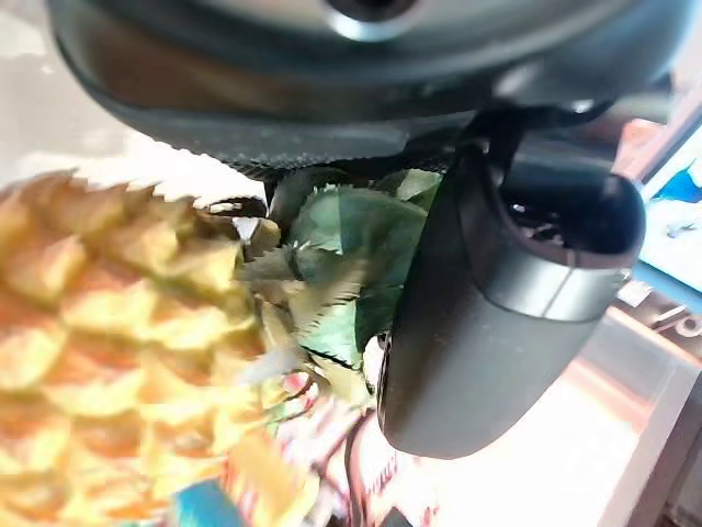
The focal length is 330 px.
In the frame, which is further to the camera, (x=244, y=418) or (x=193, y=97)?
(x=244, y=418)

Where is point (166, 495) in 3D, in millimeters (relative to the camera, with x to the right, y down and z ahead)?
(-61, 66, 100)

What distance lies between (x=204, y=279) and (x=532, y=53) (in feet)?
0.29

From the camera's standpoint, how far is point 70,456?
0.276 ft

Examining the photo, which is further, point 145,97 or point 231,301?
point 231,301

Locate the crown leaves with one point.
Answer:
[351,251]

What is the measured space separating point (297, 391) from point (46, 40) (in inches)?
8.26

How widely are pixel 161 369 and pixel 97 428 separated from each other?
0.02 m

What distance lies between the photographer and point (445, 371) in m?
0.07

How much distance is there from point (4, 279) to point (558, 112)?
12.1 cm

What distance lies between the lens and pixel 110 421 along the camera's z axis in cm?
8.5

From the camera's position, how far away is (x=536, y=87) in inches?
1.92

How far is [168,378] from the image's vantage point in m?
0.09

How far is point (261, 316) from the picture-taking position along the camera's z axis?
0.09 meters

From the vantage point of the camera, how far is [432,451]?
0.08m

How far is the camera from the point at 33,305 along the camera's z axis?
7.7 centimetres

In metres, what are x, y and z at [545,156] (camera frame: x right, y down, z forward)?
(0.029, -0.020, 0.055)
